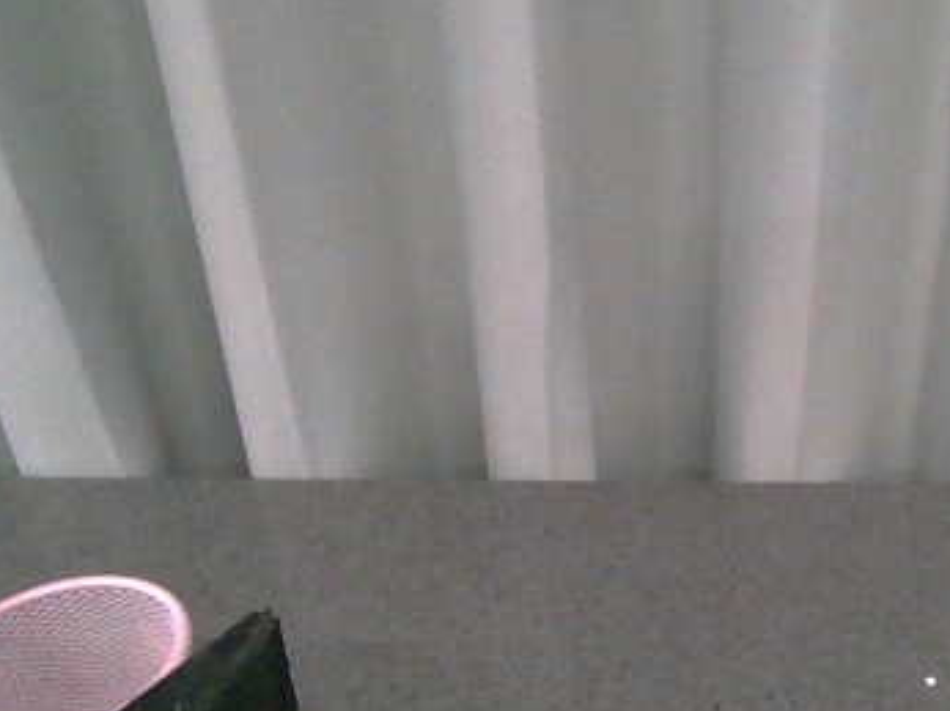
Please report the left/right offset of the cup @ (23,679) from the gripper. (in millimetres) left 238 mm
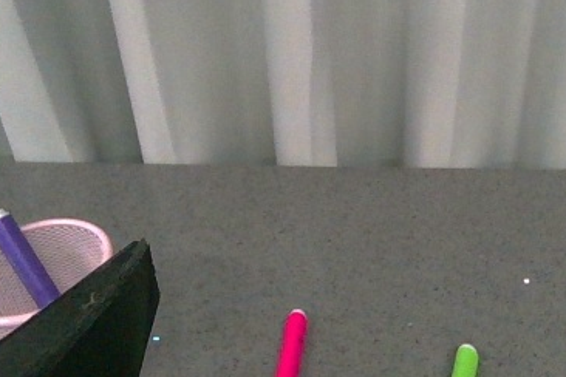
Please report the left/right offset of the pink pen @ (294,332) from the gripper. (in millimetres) left 47 mm
